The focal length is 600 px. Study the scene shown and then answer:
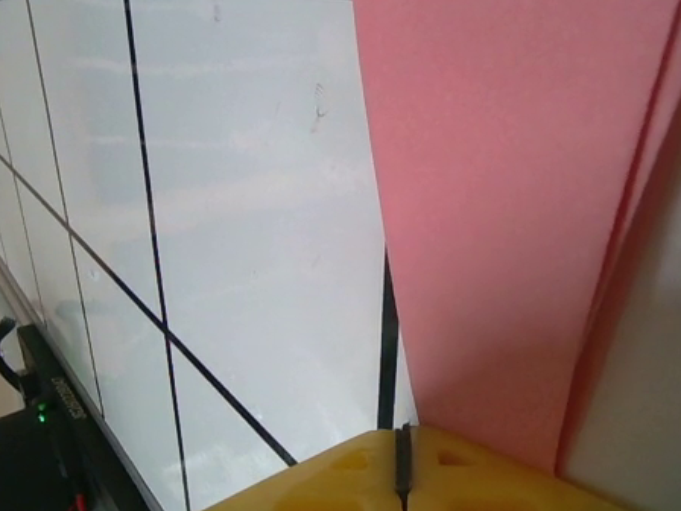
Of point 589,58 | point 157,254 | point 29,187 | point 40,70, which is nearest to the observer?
point 589,58

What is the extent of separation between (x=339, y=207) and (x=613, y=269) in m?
0.048

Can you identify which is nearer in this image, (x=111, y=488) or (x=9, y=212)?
(x=111, y=488)

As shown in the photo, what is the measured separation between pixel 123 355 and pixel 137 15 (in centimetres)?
13.9

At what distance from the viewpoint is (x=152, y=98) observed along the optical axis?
0.151 m

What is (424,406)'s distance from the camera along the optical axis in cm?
9.0

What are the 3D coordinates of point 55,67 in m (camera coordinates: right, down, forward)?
(-0.099, -0.066, 0.217)

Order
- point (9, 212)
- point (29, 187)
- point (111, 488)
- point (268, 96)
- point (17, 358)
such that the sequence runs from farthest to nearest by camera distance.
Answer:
point (17, 358)
point (9, 212)
point (29, 187)
point (111, 488)
point (268, 96)

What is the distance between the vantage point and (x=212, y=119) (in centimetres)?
12.8

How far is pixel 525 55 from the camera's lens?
6.1cm

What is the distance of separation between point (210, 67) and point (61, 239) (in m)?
0.188

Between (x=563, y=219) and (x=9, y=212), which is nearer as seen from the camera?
(x=563, y=219)

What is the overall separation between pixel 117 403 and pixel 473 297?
23.2 centimetres

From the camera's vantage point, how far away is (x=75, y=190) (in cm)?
23.7

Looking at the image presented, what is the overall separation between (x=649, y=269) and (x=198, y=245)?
115mm

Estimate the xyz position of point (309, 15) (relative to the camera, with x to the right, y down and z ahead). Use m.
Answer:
(-0.005, -0.037, 0.092)

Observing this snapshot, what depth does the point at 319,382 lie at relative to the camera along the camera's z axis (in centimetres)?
11.9

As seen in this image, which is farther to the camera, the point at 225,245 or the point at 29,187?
the point at 29,187

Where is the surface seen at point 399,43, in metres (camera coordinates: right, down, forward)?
(0.007, -0.026, 0.074)

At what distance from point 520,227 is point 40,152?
0.254 m

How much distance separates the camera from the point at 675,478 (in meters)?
0.061

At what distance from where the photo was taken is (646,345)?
0.060 metres

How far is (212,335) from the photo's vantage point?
0.160m
